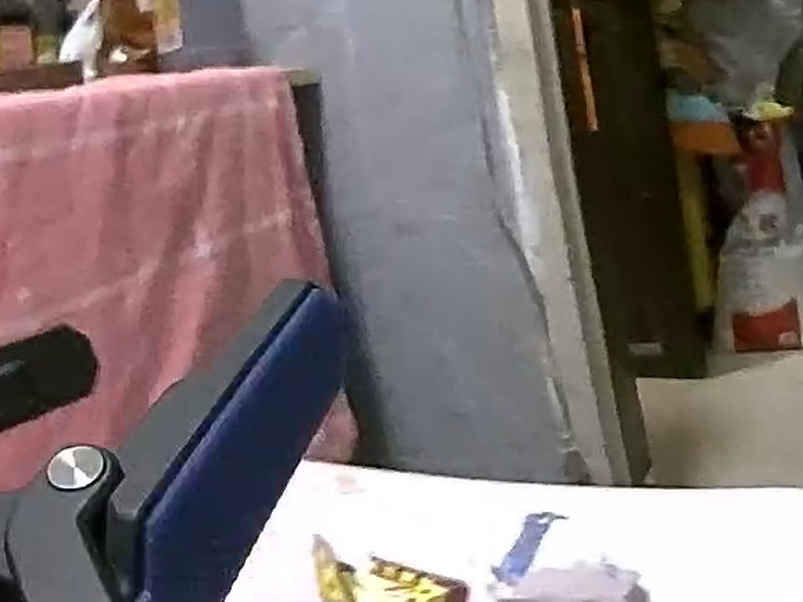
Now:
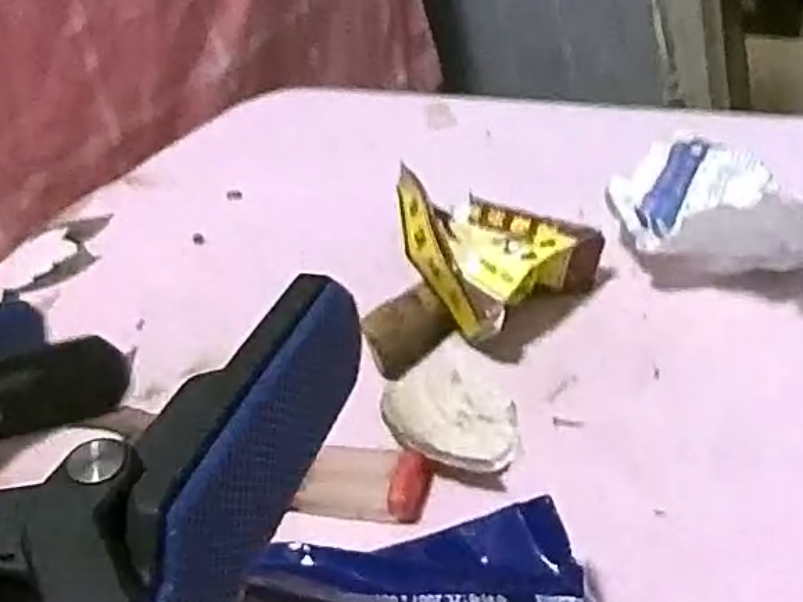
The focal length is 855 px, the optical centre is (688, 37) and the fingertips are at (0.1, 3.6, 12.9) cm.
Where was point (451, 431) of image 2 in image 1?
out of view
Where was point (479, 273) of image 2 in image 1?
out of view
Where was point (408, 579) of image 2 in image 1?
out of view
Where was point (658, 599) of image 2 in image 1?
out of view
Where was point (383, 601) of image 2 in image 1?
out of view
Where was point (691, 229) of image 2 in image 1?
[537, 580]
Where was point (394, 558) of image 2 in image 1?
out of view
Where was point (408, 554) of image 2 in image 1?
out of view
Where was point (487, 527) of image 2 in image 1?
out of view
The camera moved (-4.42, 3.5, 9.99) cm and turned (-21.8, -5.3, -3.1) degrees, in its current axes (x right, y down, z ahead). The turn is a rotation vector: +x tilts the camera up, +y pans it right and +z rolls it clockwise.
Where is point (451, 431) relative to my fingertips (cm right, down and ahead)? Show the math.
In image 1: out of view, so can't triangulate
Depth by eye: about 21.5 cm
Right of the camera: about -6.7 cm
Down from the camera: about 11.1 cm
Offset = (right, down, depth) - fingertips = (-6.7, 11.1, 21.5) - (0.1, 3.6, 12.9) = (-6.8, 7.5, 8.6) cm
If I closed now, would that point be between the fingertips? no
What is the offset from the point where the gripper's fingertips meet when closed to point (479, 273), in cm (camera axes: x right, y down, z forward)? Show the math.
In image 1: out of view, so can't triangulate
Depth by eye: about 24.9 cm
Right of the camera: about -6.4 cm
Down from the camera: about 7.2 cm
Offset = (right, down, depth) - fingertips = (-6.4, 7.2, 24.9) - (0.1, 3.6, 12.9) = (-6.5, 3.6, 12.0) cm
If I closed now, would that point be between the fingertips? no
